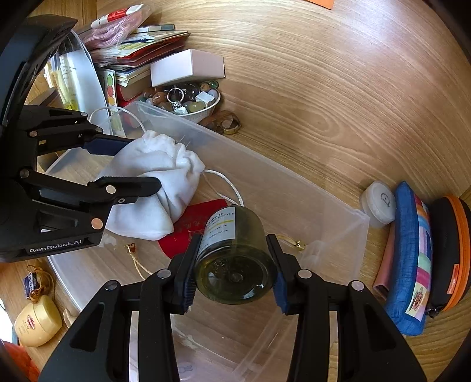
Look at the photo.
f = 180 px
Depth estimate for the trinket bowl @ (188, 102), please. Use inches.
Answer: 7.8 in
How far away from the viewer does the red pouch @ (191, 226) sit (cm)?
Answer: 16.1 cm
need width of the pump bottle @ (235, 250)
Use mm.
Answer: 38 mm
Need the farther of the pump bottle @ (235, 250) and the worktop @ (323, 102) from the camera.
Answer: the worktop
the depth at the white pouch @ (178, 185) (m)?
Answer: 0.143 m
